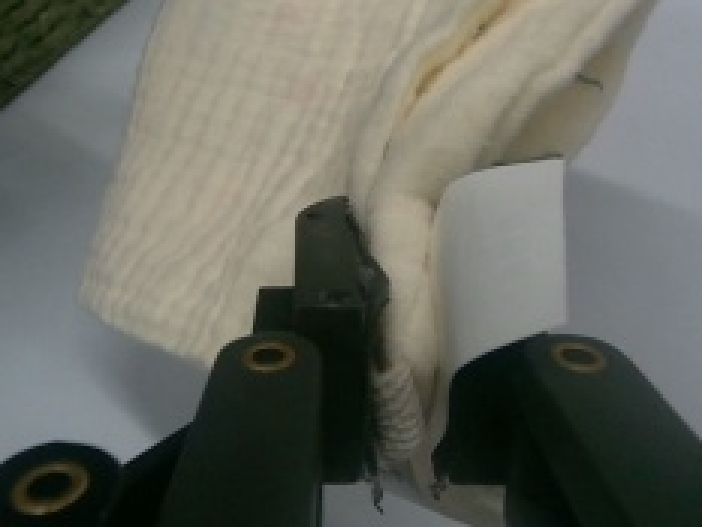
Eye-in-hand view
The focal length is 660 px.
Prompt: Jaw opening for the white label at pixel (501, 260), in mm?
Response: about 15 mm

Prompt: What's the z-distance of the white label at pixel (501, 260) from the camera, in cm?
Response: about 7.9 cm

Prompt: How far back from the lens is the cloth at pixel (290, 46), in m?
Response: about 0.150 m

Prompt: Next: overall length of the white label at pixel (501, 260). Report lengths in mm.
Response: about 22 mm

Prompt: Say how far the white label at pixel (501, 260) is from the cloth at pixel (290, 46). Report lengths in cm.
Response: about 8.8 cm

